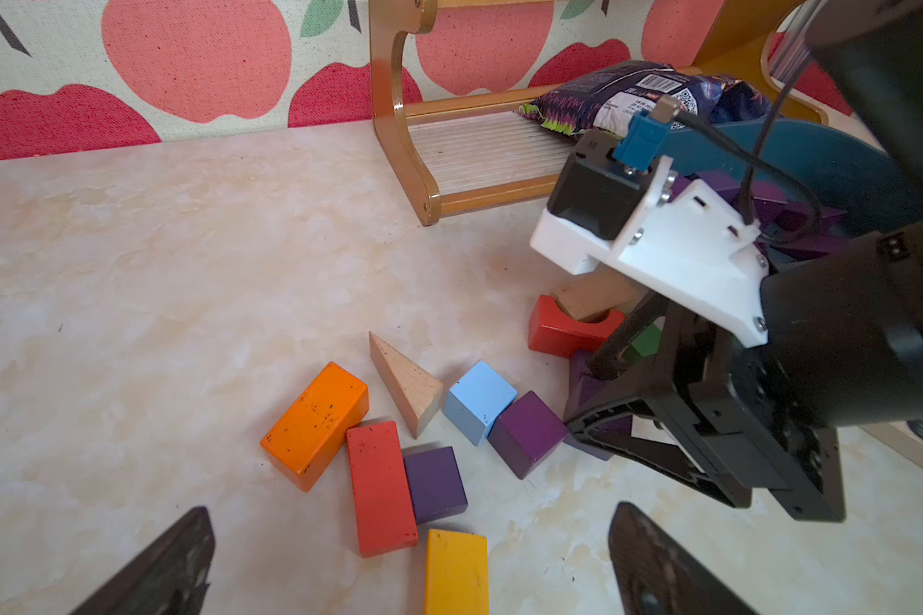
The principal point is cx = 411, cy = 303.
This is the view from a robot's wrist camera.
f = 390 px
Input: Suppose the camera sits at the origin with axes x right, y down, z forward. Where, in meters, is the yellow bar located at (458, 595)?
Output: 0.024, 0.128, 0.180
